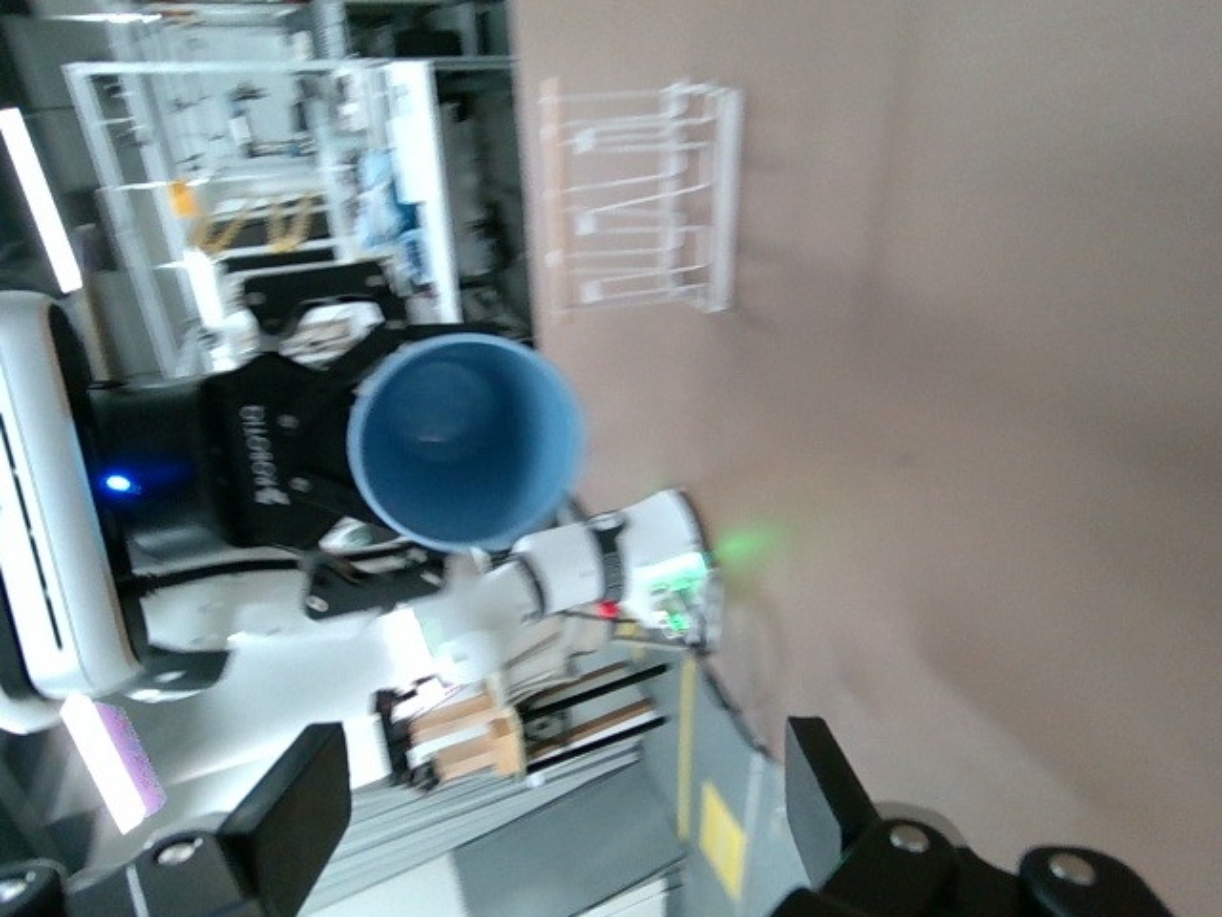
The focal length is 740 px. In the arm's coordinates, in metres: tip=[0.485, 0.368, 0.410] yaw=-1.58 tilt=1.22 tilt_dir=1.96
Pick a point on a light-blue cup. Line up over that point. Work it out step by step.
Light-blue cup: pixel (464, 425)
Going straight down, the gripper lands: right of the picture
Offset right in the picture ≈ -0.124 m
Offset up in the picture ≈ 0.020 m
Picture right, in the arm's axes = (cos(yaw), sin(yaw)) = (cos(-1.58), sin(-1.58)) = (-0.009, -1.000)
Picture up, in the arm's axes = (-sin(yaw), cos(yaw)) = (1.000, -0.009)
Move = offset right · picture right + offset up · picture up = -0.124 · (-0.009, -1.000) + 0.020 · (1.000, -0.009) = (0.021, 0.124) m
New position = tip + move = (0.485, 0.368) + (0.021, 0.124) = (0.506, 0.492) m
Distance to move = √(0.021² + 0.124²) = 0.126 m
Lined up already (within 0.02 m)? 0.126 ≥ 0.02, so no
